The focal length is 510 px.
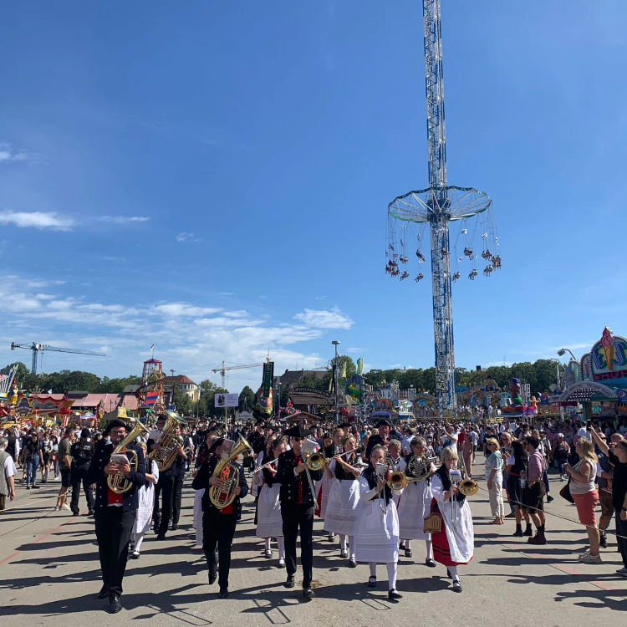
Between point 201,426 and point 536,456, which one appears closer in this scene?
point 536,456

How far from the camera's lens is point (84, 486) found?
11.4 m

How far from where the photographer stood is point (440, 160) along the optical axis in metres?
56.0

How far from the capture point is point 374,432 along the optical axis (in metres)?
12.4

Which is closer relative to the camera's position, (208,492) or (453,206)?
(208,492)

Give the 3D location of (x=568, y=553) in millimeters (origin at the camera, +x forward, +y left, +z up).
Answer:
(8125, -4108, -3866)

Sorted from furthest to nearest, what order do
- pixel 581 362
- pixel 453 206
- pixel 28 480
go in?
pixel 453 206 → pixel 581 362 → pixel 28 480

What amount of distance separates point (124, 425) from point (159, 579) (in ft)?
7.20

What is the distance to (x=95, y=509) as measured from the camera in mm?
6004

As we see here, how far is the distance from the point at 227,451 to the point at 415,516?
3098 mm

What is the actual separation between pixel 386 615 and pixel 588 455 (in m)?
4.37

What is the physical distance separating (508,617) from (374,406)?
6406cm

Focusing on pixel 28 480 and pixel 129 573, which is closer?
pixel 129 573

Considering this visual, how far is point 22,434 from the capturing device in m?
22.3

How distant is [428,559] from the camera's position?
7453 millimetres

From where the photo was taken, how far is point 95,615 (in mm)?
5473

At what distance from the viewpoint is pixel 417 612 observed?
5562mm

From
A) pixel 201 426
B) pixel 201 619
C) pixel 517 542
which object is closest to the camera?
pixel 201 619

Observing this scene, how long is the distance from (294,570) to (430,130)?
57414 mm

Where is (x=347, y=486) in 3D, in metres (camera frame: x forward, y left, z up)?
(7.81, -0.52, -2.68)

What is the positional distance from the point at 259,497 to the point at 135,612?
8.66ft

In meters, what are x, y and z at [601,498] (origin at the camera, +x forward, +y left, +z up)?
(8.52, -4.86, -3.12)

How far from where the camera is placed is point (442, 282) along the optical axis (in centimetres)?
5866
